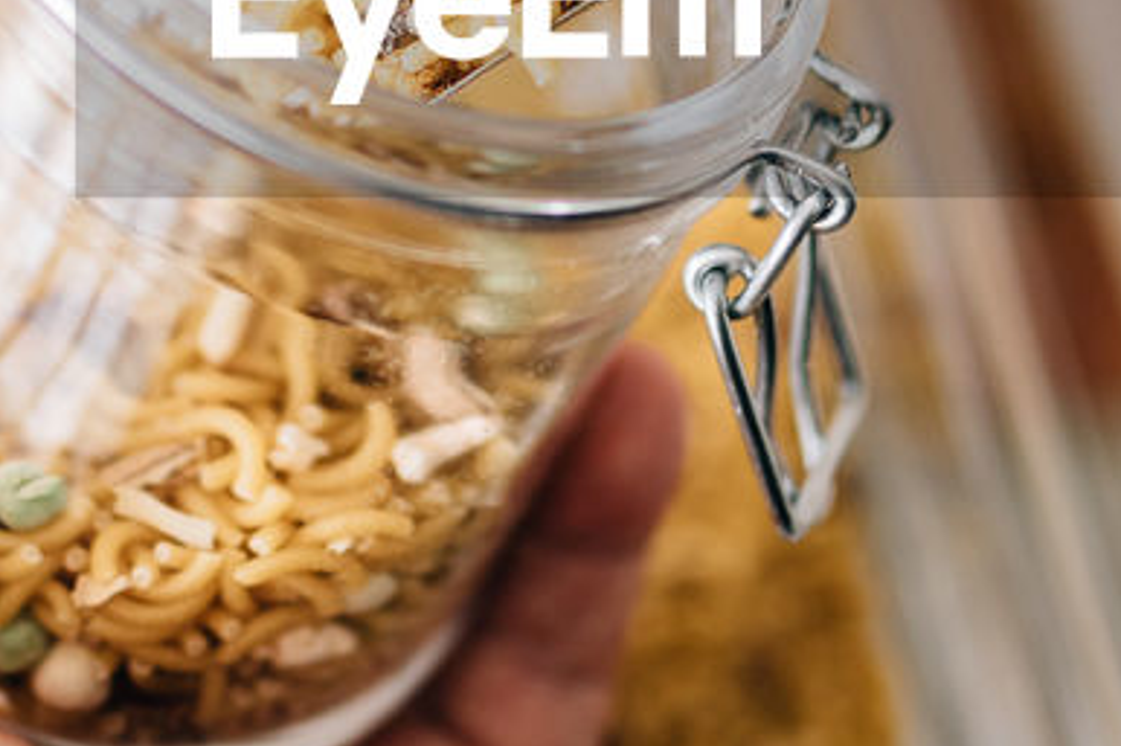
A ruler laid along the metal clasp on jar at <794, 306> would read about 5.0cm.
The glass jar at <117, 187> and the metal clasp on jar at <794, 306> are 7.7cm apart.
